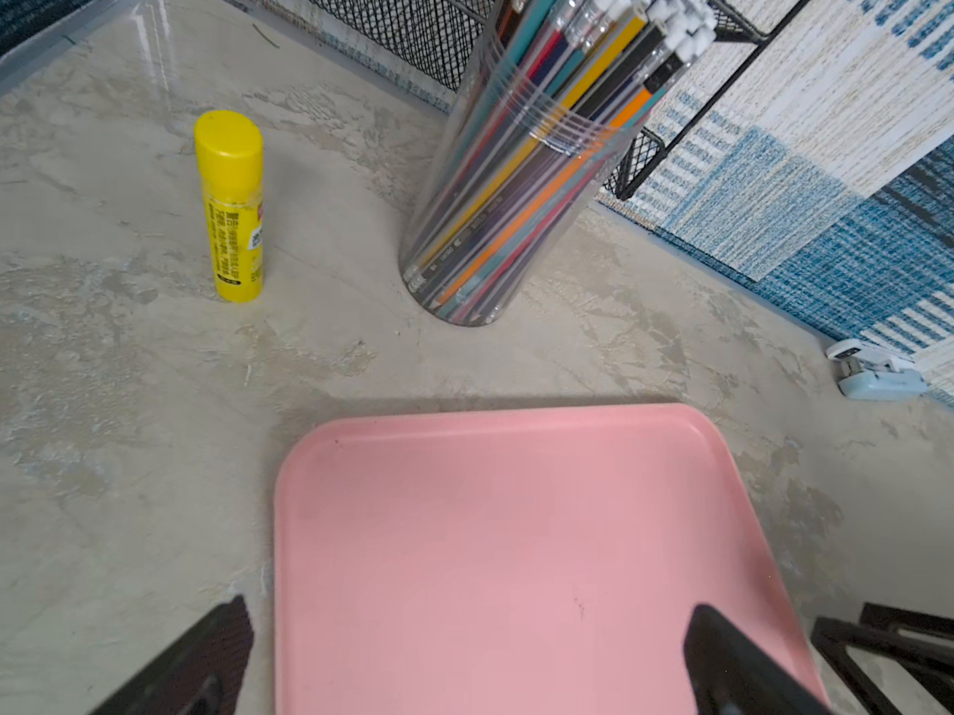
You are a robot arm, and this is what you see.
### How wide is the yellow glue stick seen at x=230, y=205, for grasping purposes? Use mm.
Looks like 24 mm.

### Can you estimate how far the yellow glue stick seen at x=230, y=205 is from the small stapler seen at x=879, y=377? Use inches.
Approximately 21.6 in.

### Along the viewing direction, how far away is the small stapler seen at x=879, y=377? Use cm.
The small stapler seen at x=879, y=377 sits about 42.7 cm away.

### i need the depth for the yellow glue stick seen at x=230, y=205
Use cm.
19.3 cm or so.

